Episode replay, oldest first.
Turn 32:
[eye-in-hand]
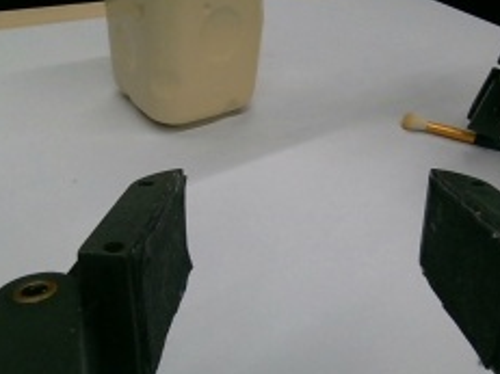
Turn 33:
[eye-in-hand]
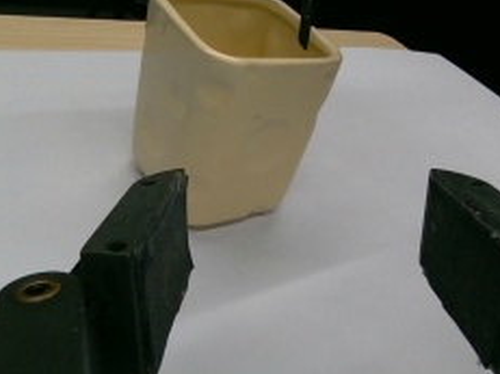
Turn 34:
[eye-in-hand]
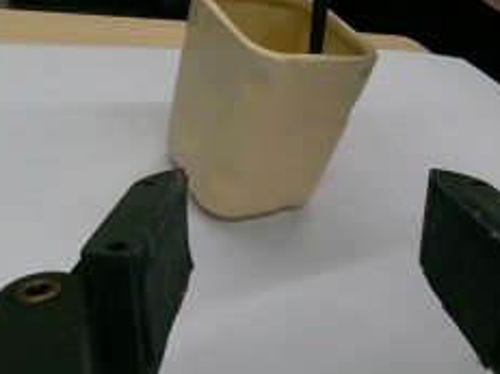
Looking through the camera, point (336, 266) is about 276 mm away.
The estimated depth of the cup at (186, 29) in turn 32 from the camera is 273 mm.
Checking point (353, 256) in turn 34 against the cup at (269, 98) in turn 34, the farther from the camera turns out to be point (353, 256) in turn 34.
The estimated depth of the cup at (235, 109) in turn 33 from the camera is 220 mm.
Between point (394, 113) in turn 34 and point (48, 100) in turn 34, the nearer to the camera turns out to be point (48, 100) in turn 34.
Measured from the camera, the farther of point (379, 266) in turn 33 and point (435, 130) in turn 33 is point (435, 130) in turn 33.
